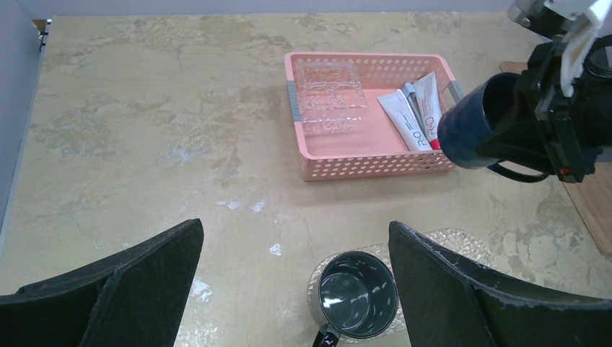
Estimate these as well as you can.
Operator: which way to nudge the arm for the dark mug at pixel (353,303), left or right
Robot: right
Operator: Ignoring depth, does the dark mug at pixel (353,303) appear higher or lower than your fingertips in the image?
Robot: lower
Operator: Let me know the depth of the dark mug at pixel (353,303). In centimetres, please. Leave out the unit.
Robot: 40.4
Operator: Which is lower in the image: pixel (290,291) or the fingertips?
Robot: pixel (290,291)
